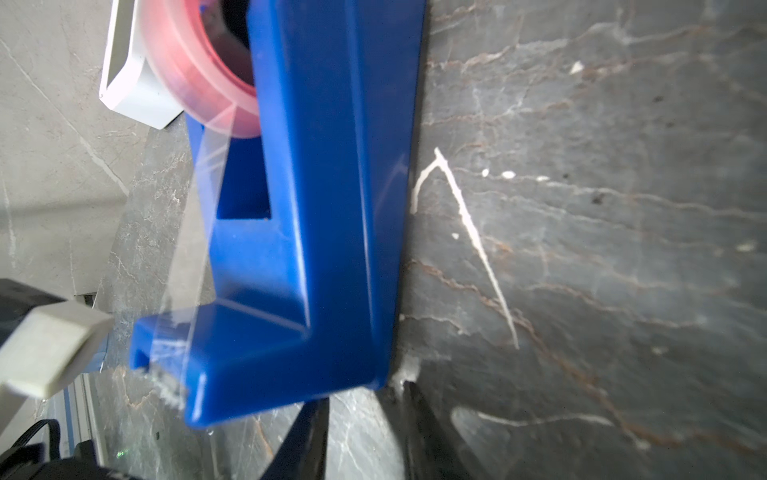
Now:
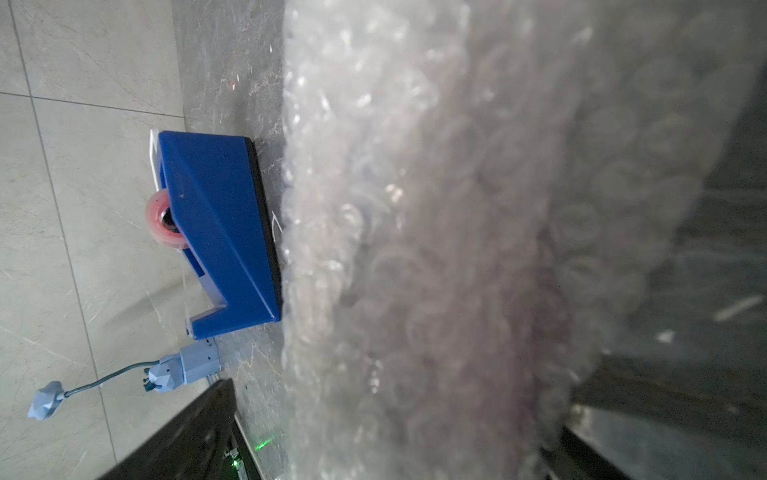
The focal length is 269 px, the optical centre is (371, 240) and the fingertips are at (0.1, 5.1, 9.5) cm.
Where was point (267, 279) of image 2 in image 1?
[388, 294]
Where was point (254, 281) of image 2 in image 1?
[371, 284]
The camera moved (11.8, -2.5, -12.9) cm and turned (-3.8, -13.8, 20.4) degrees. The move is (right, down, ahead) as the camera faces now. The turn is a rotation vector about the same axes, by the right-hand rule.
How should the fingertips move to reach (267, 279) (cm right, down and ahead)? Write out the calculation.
Same point in image 1: (388, 294)
Lens distortion: small
Corrected for the turn = (388, 294) rotated by (3.8, 13.8, -20.4) degrees = (469, 257)
Shift in x = 469 - 267 = 202 px
Pixels from centre = 469 - 371 = 98 px
Depth = (focal length × move right - pixels from centre × move ahead) / shift = (269 × 11.8 - 98 × (-12.9)) / 202 = (3174.2 - (-1264.2)) / 202 = 4438.4 / 202 = 22.0 cm
Right of the camera ≈ -8.5 cm
Down from the camera ≈ 3.0 cm
From the fingertips = (right, down, depth) - fingertips = (-8.5, 3.0, 22.0) - (0.1, 5.1, 9.5) = (-8.6, -2.1, 12.5) cm
If I closed now, would that point be between the fingertips? no
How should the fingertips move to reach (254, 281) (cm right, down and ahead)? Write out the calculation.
Same point in image 1: (371, 284)
Lens distortion: small
Corrected for the turn = (371, 284) rotated by (3.8, 13.8, -20.4) degrees = (448, 253)
Shift in x = 448 - 254 = 194 px
Pixels from centre = 448 - 371 = 77 px
Depth = (focal length × move right - pixels from centre × move ahead) / shift = (269 × 11.8 - 77 × (-12.9)) / 194 = (3174.2 - (-993.3)) / 194 = 4167.5 / 194 = 21.5 cm
Right of the camera ≈ -9.3 cm
Down from the camera ≈ 3.0 cm
From the fingertips = (right, down, depth) - fingertips = (-9.3, 3.0, 21.5) - (0.1, 5.1, 9.5) = (-9.4, -2.1, 12.0) cm
If I closed now, would that point be between the fingertips? no
